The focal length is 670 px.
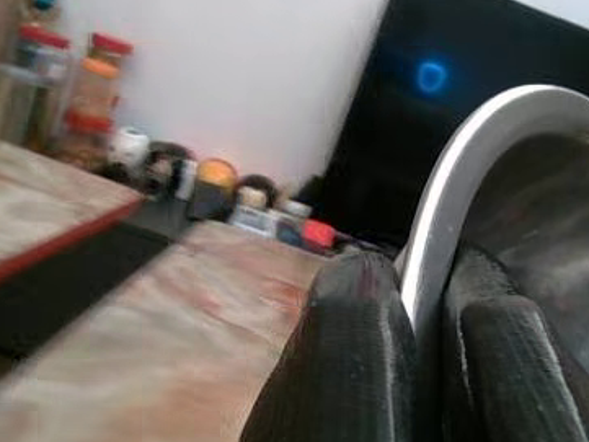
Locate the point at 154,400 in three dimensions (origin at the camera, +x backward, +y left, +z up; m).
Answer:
(-0.449, 0.092, -0.120)

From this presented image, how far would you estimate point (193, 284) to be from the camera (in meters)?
0.684

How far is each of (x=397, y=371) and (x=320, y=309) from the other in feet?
0.044

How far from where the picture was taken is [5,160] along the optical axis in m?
0.890

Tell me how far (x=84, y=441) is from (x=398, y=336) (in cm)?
35.7

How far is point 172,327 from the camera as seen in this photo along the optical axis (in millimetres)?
570

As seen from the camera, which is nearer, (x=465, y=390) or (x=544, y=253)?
(x=465, y=390)

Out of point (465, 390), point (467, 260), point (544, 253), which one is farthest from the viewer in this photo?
point (544, 253)

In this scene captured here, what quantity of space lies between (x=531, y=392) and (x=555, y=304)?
11.5 cm

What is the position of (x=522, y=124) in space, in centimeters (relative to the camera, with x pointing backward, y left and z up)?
(-11.4, -4.0, 1.7)

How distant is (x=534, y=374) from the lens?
0.062 meters

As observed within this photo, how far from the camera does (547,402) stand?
2.34 inches

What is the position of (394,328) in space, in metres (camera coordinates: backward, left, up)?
(-0.069, -0.011, -0.011)

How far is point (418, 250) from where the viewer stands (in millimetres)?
86

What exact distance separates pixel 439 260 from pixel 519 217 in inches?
2.88

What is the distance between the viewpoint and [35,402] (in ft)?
1.320

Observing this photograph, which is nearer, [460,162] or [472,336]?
[472,336]

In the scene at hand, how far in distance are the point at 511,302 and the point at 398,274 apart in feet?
0.053

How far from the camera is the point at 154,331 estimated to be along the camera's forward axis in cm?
54.8

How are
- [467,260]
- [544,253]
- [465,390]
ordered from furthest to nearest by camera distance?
[544,253] > [467,260] > [465,390]

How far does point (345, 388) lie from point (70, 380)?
41.3 cm

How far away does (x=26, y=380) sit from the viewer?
1.384 feet
